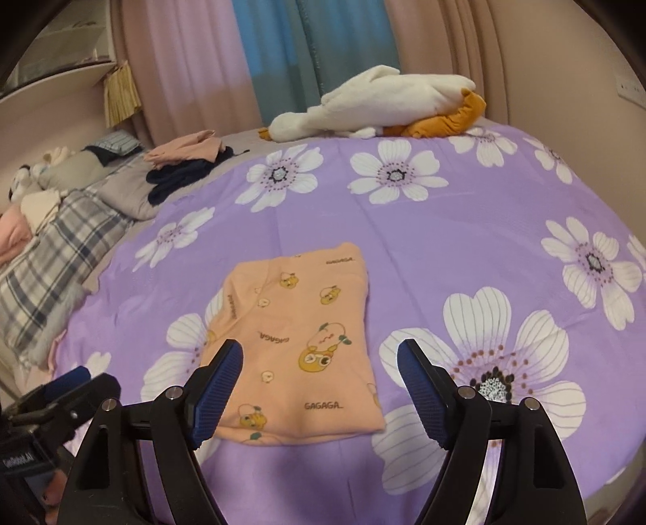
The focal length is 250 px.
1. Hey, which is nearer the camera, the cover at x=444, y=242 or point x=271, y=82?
It looks like the cover at x=444, y=242 is nearer.
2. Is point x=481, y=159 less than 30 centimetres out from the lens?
no
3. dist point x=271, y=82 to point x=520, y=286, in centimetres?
143.2 centimetres or so.
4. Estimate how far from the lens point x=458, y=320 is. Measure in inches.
About 9.3 inches.
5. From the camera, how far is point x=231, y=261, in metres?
Roughly 0.407 metres.
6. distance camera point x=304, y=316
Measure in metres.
I'd say 0.247 metres.
